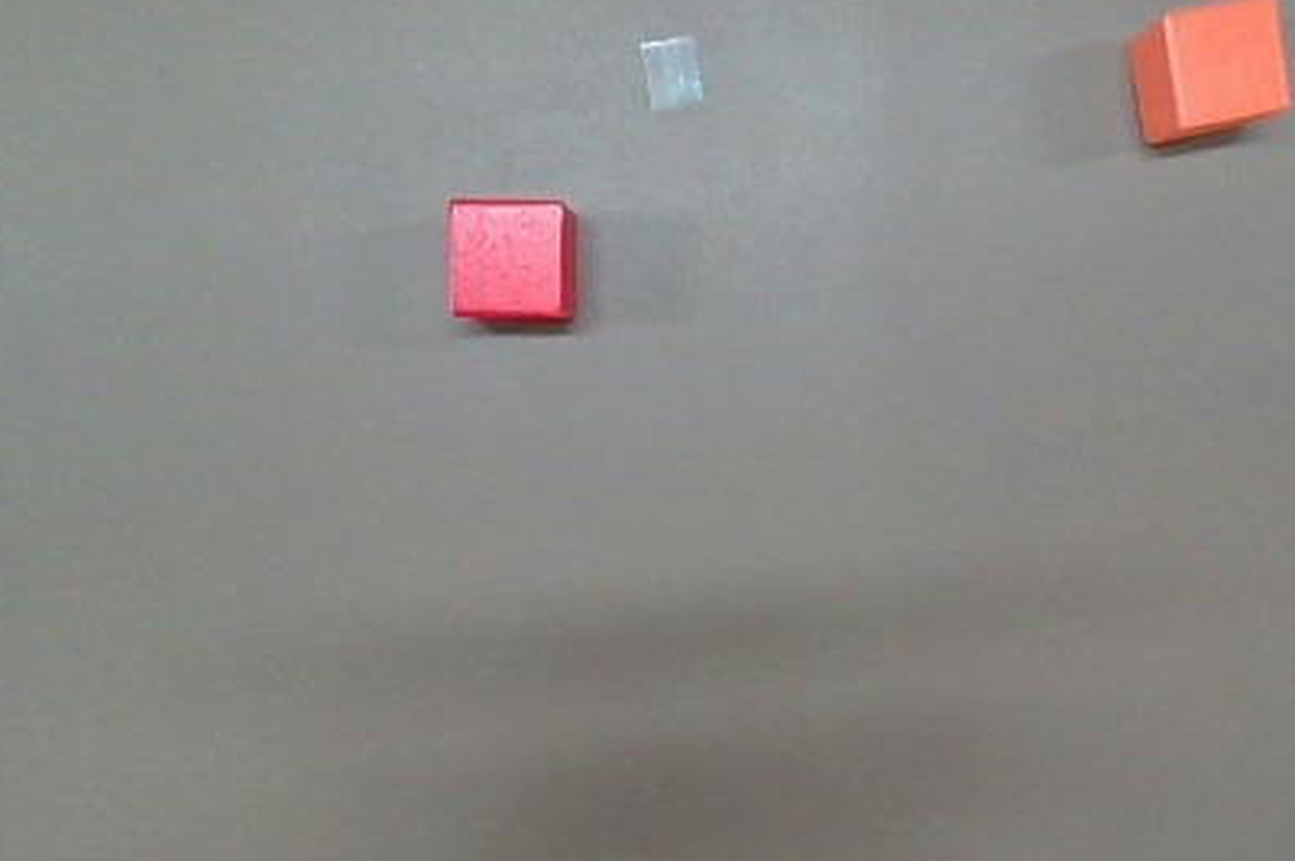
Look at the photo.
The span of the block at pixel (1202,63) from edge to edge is 6 centimetres.
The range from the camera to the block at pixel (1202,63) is 54 centimetres.
